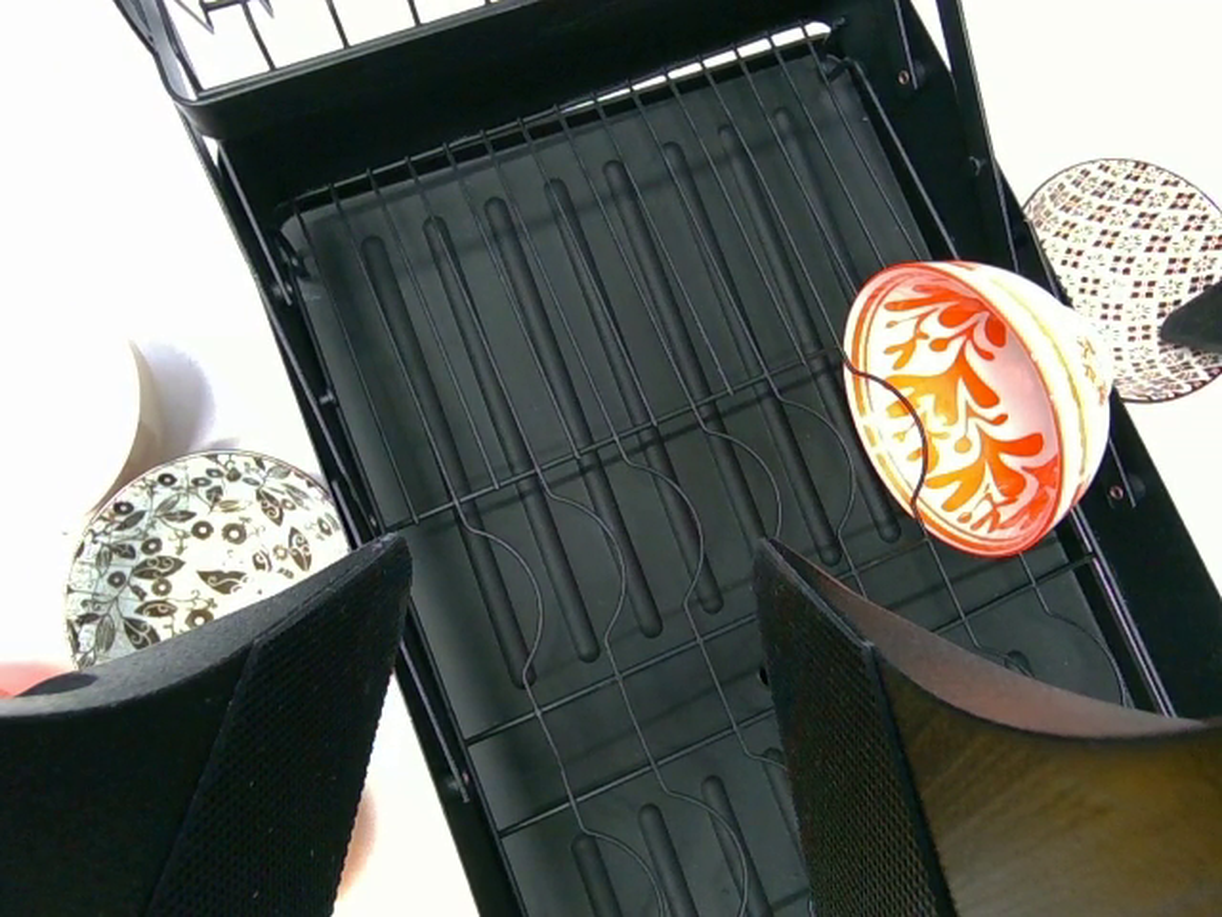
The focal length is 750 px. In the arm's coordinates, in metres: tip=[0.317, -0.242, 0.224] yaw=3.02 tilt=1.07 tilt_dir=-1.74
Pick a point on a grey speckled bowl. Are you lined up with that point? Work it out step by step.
Grey speckled bowl: at (201, 545)
Spot straight below the gripper: (565, 581)
Offset right in the picture: about -0.165 m
Offset up in the picture: about 0.014 m
Picture right, in the arm's axes = (cos(yaw), sin(yaw)) = (cos(3.02), sin(3.02)) = (-0.993, 0.121)
Picture up, in the arm's axes = (-sin(yaw), cos(yaw)) = (-0.121, -0.993)
Move = offset right * picture right + offset up * picture up = -0.165 * (-0.993, 0.121) + 0.014 * (-0.121, -0.993) = (0.162, -0.034) m
New position = tip + move = (0.317, -0.242) + (0.162, -0.034) = (0.479, -0.276) m
Length of the move = sqrt(0.162^2 + (-0.034)^2) = 0.166 m
Lined up (within 0.02 m)? 0.166 >= 0.02, so no
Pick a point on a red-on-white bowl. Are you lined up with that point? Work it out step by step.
Red-on-white bowl: at (974, 405)
Spot straight below the gripper: (565, 581)
Offset right in the picture: about 0.170 m
Offset up in the picture: about 0.073 m
Picture right, in the arm's axes = (cos(yaw), sin(yaw)) = (cos(3.02), sin(3.02)) = (-0.993, 0.121)
Picture up, in the arm's axes = (-sin(yaw), cos(yaw)) = (-0.121, -0.993)
Move = offset right * picture right + offset up * picture up = 0.170 * (-0.993, 0.121) + 0.073 * (-0.121, -0.993) = (-0.178, -0.052) m
New position = tip + move = (0.317, -0.242) + (-0.178, -0.052) = (0.139, -0.294) m
Length of the move = sqrt((-0.178)^2 + (-0.052)^2) = 0.185 m
Lined up (within 0.02 m)? 0.185 >= 0.02, so no
